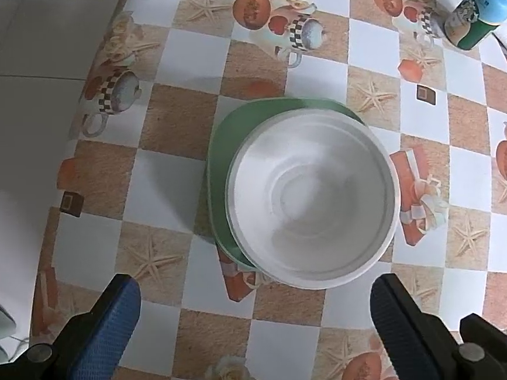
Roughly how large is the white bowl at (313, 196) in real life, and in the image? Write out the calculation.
True span ≈ 12.9 cm
Edge pixels: (312, 109), (312, 289)
Span in the image = 289 - 109 = 180 px
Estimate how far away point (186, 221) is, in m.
0.301
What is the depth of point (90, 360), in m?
0.077
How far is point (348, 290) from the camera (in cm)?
30.4
